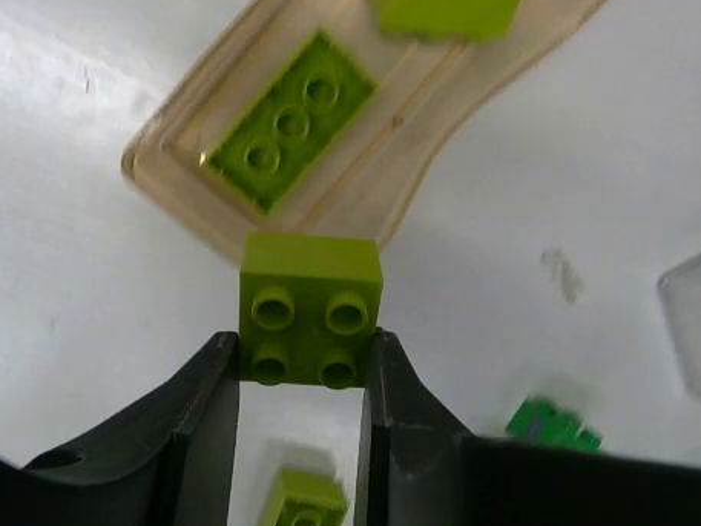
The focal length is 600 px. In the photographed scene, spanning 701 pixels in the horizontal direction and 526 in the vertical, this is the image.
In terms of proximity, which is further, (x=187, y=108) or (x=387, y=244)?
(x=387, y=244)

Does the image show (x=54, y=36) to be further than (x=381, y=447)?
Yes

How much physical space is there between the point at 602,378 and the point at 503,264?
0.085 metres

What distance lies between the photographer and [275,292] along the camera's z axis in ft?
0.434

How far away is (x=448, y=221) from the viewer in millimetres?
268

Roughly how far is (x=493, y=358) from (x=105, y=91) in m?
0.206

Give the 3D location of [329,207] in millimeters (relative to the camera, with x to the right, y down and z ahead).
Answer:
(-9, -23, 254)

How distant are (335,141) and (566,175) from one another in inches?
4.19

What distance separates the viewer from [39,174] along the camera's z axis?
225 mm

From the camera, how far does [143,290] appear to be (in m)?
0.245

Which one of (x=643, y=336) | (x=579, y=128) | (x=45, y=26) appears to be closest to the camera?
(x=45, y=26)

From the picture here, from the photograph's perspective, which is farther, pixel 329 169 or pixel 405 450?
pixel 329 169

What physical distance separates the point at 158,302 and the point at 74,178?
0.197 ft

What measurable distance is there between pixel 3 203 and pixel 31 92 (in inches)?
1.72

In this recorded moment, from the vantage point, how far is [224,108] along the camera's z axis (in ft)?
0.768

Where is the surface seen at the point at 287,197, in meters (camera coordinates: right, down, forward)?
(-0.026, -0.027, 0.248)

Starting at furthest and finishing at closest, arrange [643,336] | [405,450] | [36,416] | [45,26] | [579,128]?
[643,336] > [579,128] > [36,416] > [45,26] > [405,450]

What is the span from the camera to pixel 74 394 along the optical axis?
25.0 cm

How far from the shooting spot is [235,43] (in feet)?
0.754

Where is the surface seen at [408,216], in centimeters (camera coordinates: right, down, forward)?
(2.5, -2.0, 26.4)

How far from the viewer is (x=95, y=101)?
0.224m

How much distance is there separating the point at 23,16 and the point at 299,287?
162 millimetres

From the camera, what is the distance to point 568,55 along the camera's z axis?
0.858ft
